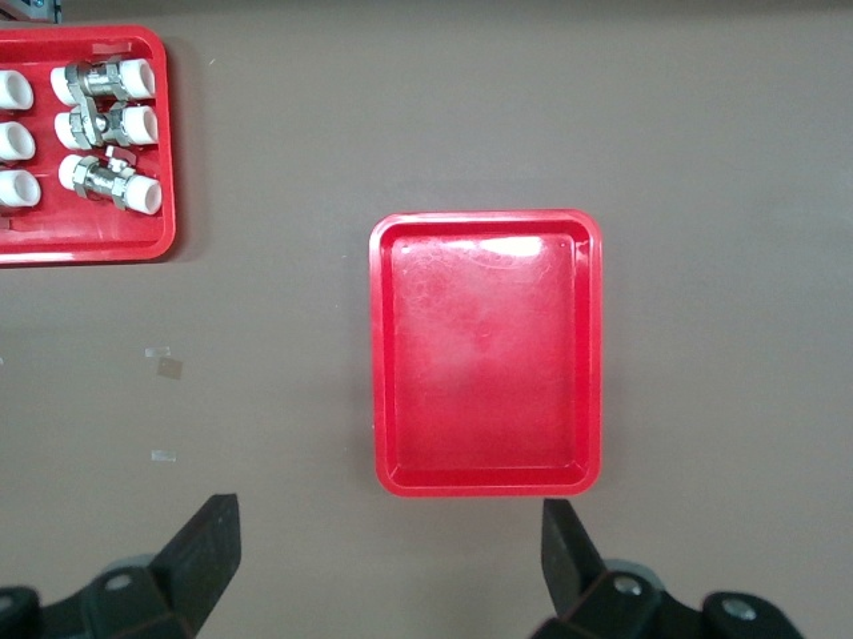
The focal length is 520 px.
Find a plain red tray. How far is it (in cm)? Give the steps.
Pixel: (485, 353)
Edges: (486, 212), (486, 495)
Size in the image = 495 - 212 = 283 px
True size ≈ 33.1 cm
Distance = focal length × true size / size in the image = 520 × 33.1 / 283 = 60.8 cm
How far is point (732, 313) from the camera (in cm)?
61.4
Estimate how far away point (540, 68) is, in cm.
60.0
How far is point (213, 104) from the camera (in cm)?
61.1
